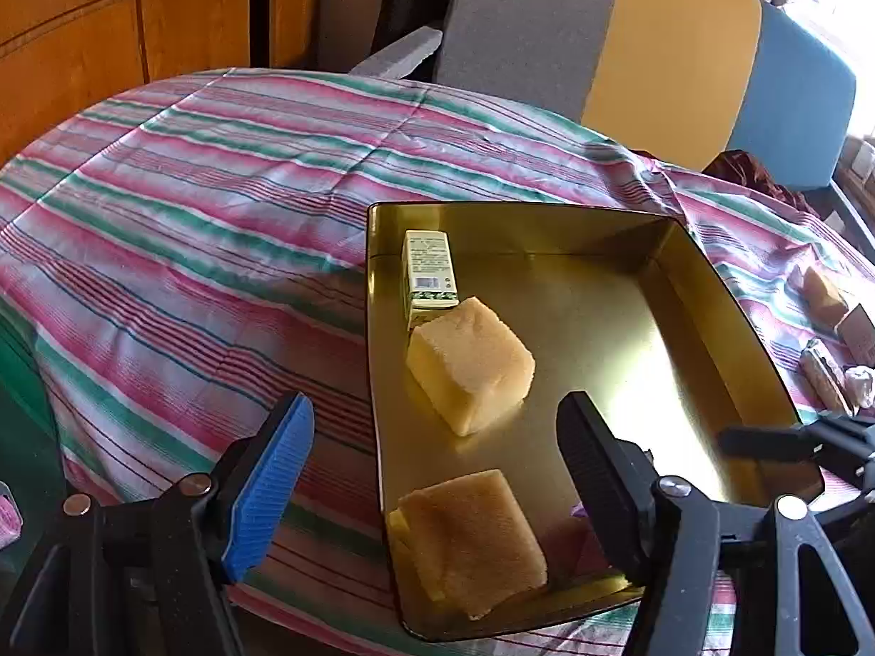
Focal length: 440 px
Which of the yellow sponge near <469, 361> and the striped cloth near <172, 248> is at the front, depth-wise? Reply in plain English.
It's the yellow sponge.
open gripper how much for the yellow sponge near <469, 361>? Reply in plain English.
It's about 6.2 centimetres across.
